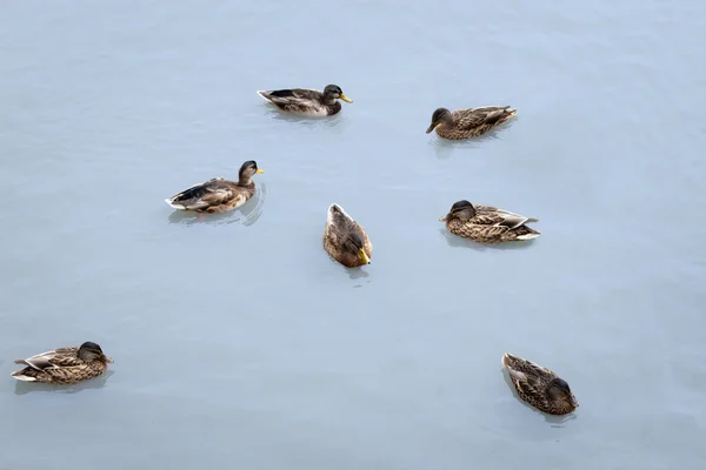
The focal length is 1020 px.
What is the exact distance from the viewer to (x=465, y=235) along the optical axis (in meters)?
11.1

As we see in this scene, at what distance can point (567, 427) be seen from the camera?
360 inches

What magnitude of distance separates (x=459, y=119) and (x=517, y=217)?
6.89ft

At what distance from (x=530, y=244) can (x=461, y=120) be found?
86.3 inches

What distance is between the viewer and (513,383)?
9.45 m

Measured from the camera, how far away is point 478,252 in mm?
11102

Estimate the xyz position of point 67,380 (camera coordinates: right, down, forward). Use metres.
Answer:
(-2.62, 1.33, 9.38)

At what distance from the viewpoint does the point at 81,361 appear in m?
9.34

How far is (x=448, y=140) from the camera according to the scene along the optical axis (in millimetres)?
12703

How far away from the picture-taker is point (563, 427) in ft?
30.0

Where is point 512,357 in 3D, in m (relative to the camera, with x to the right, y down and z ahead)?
(1.48, 1.14, 9.52)

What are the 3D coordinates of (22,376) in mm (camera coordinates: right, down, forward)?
(-2982, 1281, 9242)

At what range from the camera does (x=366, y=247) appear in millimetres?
10711

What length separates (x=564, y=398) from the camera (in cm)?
908

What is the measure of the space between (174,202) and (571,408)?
486cm

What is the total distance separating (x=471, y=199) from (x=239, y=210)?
2653 mm
